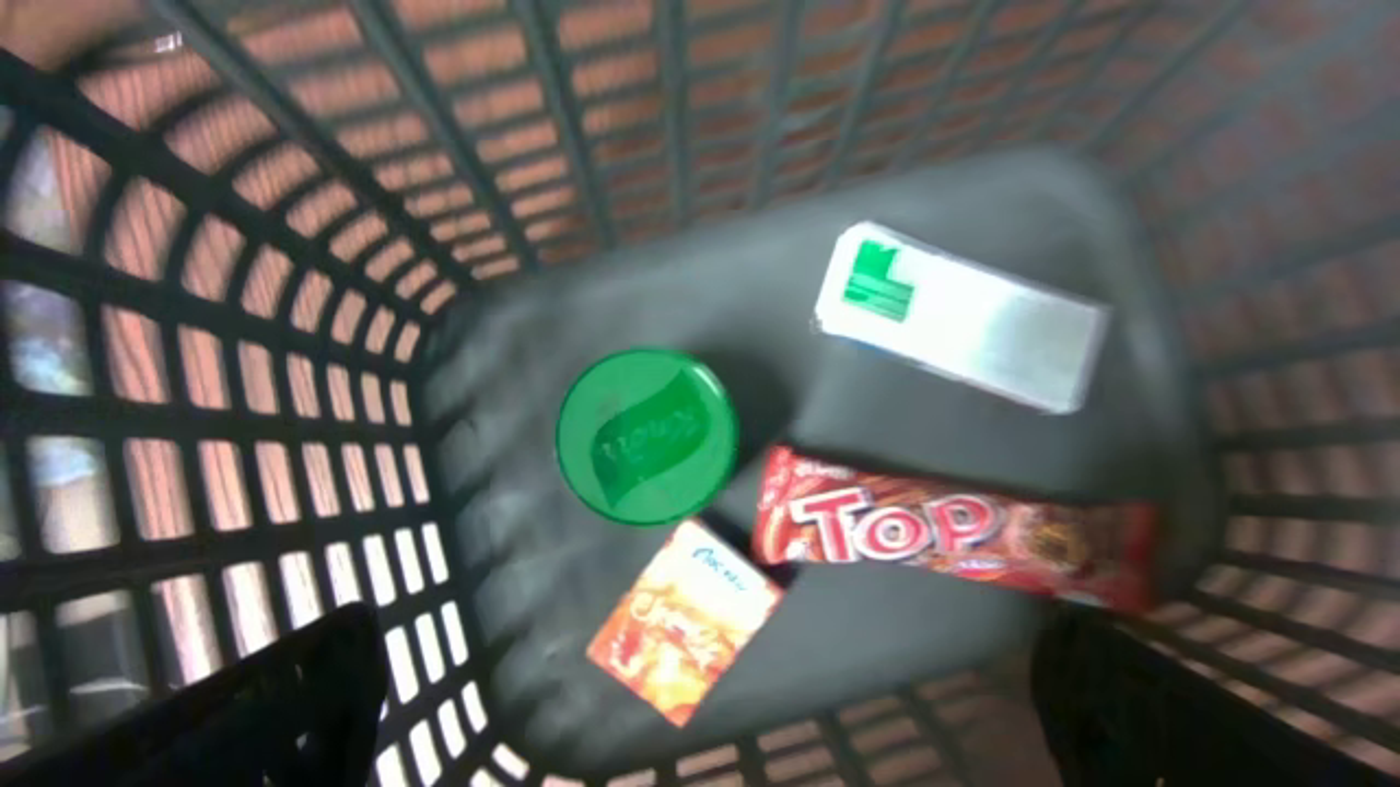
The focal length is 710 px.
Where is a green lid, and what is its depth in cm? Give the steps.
Pixel: (648, 425)
Edge pixels: (556, 437), (736, 437)
Span in pixels = 736 - 556 = 180 px
True span ≈ 6.3 cm
Depth = focal length · true span / span in pixels = 710 · 6.3 / 180 = 24.9 cm
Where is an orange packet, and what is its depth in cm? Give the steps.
Pixel: (696, 604)
Edge pixels: (631, 689), (736, 554)
Span in pixels = √((736 - 631)² + (689 - 554)²) = 171 px
True span ≈ 7.1 cm
Depth = focal length · true span / span in pixels = 710 · 7.1 / 171 = 29.5 cm
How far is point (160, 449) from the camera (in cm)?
18.1
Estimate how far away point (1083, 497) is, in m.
0.336
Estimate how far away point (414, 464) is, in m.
0.309
